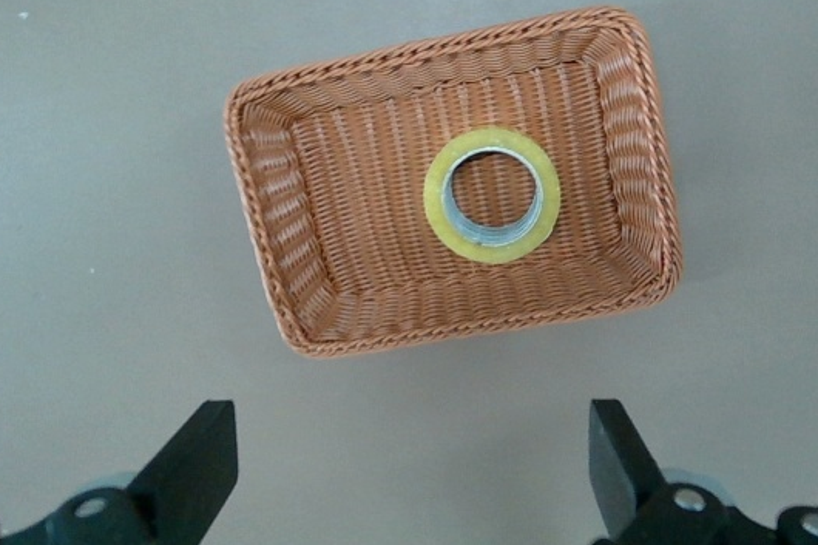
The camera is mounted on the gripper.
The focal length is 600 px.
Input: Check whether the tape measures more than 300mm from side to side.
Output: No
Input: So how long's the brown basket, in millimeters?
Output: Roughly 338mm
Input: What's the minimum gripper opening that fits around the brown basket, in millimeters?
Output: Roughly 238mm
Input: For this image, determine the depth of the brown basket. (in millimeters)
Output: Roughly 539mm
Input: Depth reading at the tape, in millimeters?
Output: Roughly 503mm
